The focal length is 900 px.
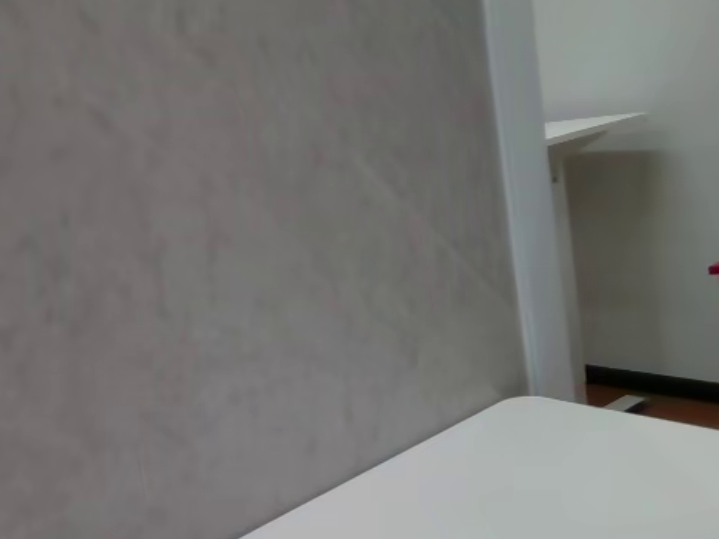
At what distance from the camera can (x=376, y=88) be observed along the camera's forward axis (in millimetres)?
736

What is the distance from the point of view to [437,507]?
0.649 metres

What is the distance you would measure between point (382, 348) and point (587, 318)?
2.372 m

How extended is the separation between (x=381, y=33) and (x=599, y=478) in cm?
38.1

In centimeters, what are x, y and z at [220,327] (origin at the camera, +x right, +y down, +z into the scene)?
(-9.9, 4.1, 63.8)

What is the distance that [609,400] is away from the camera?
303.9 cm

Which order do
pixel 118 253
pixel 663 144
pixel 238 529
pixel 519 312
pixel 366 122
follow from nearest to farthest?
1. pixel 118 253
2. pixel 238 529
3. pixel 366 122
4. pixel 519 312
5. pixel 663 144

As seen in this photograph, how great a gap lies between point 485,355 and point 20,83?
48.6cm

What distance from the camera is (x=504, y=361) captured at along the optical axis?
0.869m

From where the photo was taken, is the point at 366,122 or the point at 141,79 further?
the point at 366,122

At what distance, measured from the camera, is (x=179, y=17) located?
0.609 meters

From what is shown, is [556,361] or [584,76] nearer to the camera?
[556,361]

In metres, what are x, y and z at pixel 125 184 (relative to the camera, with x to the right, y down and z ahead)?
(-0.152, -0.055, 0.585)

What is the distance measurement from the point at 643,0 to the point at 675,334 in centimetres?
96.7

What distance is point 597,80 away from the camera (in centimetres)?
271.6

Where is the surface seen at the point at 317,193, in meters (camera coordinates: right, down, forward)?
(-0.033, -0.058, 0.696)

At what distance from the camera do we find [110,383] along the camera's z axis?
57.9 centimetres

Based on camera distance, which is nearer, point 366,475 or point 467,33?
point 366,475

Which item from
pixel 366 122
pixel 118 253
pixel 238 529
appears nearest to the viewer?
pixel 118 253

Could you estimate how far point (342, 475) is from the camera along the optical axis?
0.721 metres

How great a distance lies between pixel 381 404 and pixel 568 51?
7.319 feet

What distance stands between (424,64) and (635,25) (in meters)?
1.993

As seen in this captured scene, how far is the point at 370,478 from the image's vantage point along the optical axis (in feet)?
2.339
